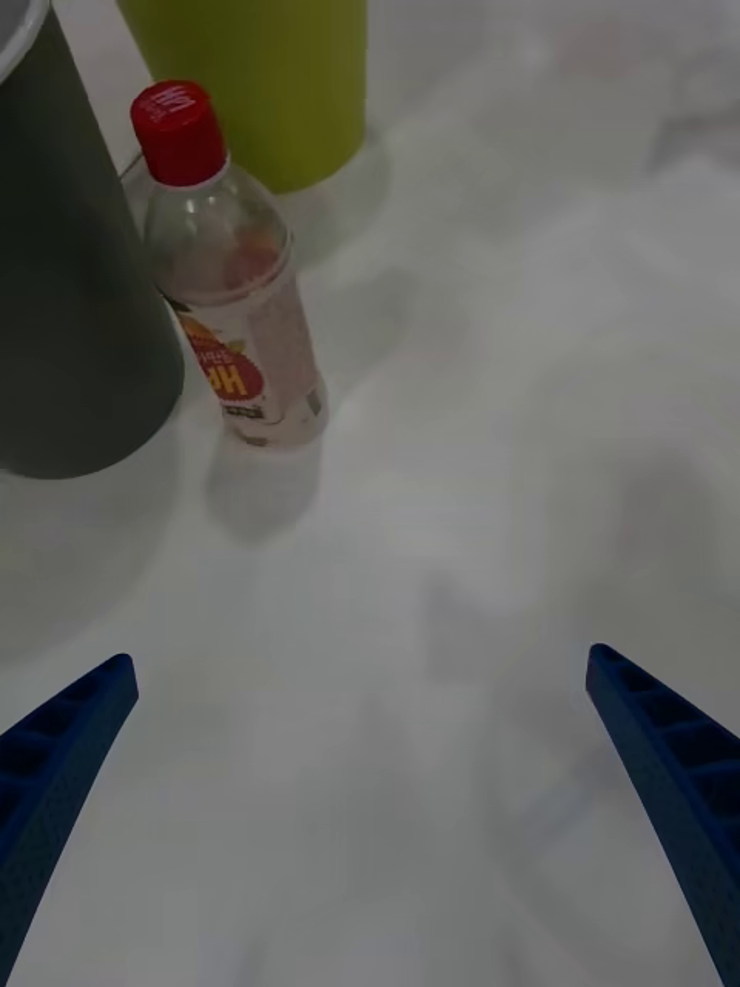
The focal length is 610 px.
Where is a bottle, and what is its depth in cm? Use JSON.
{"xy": [233, 278], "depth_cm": 26.1}
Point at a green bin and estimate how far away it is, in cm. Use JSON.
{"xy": [262, 76], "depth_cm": 40.2}
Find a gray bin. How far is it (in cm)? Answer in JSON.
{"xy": [63, 295], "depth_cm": 27.9}
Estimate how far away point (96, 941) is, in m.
0.296
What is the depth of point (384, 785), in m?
0.314
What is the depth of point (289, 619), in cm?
35.1
